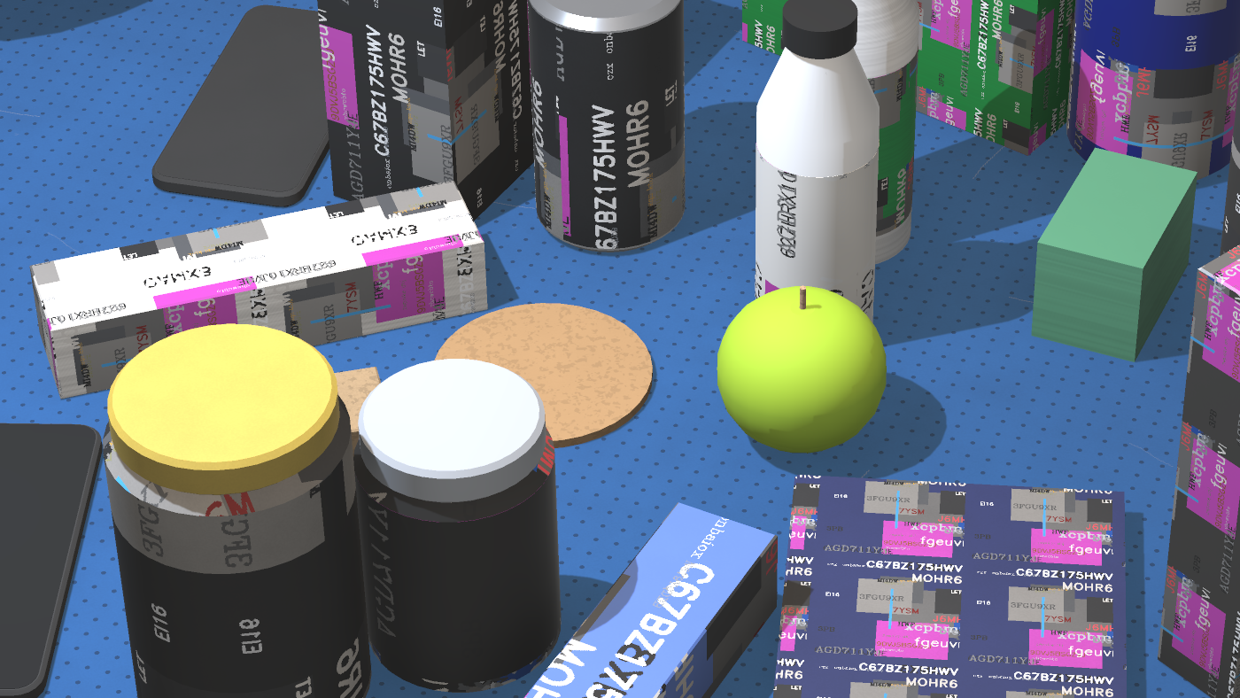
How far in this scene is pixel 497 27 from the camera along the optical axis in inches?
61.14

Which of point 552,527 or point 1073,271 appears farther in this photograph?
point 1073,271

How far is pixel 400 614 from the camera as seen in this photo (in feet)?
4.372

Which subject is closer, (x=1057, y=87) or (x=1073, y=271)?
(x=1073, y=271)

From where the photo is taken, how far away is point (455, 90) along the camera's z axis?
1.537 meters

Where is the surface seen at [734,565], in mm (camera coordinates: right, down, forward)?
(43, 82, 1353)

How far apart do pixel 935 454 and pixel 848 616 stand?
11.6 centimetres

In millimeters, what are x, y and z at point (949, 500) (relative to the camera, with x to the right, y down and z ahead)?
(130, 60, 1421)

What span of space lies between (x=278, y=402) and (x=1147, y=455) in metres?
0.387

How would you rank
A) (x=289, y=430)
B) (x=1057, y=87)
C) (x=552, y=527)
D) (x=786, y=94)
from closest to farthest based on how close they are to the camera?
(x=289, y=430)
(x=552, y=527)
(x=786, y=94)
(x=1057, y=87)

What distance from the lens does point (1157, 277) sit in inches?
59.23

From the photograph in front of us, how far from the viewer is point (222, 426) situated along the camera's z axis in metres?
1.254

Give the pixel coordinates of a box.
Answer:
[265,281]

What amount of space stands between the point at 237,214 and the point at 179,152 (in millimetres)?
47

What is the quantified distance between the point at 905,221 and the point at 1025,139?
0.089m

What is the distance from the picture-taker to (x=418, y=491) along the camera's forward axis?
1.293 m

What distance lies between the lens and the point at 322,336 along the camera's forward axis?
1.521 m

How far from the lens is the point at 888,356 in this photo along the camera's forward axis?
1.511 metres
